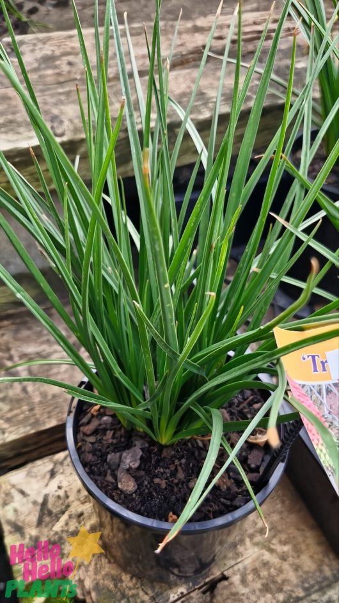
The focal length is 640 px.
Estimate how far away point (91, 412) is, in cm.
59.3
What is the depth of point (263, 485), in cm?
53.0
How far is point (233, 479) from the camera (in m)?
0.550
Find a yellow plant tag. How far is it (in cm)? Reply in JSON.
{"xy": [315, 383], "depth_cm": 40.1}
